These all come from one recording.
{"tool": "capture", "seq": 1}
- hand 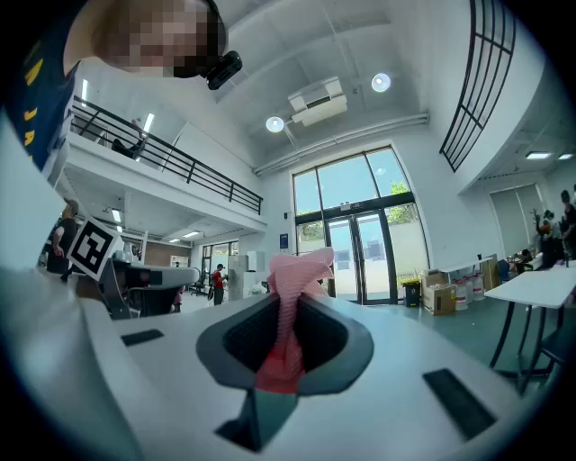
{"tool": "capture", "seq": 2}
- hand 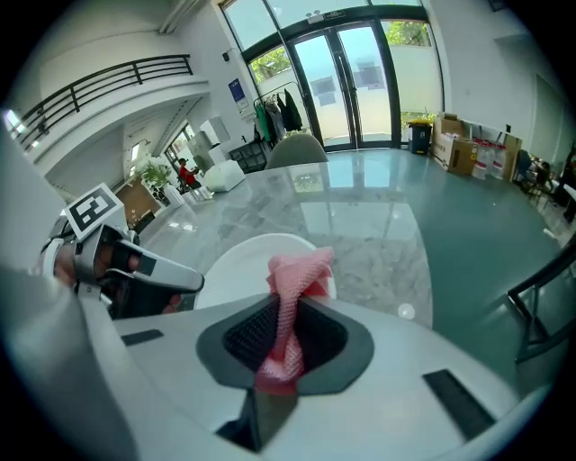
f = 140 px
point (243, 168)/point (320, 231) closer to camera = Point (320, 231)
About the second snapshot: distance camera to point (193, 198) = 0.55 metres
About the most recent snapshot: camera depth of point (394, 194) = 0.18 metres
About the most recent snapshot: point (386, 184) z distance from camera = 0.20 metres
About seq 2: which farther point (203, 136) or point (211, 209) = Point (203, 136)
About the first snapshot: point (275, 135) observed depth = 4.30 metres
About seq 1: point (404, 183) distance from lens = 2.99 metres
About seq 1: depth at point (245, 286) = 3.70 metres
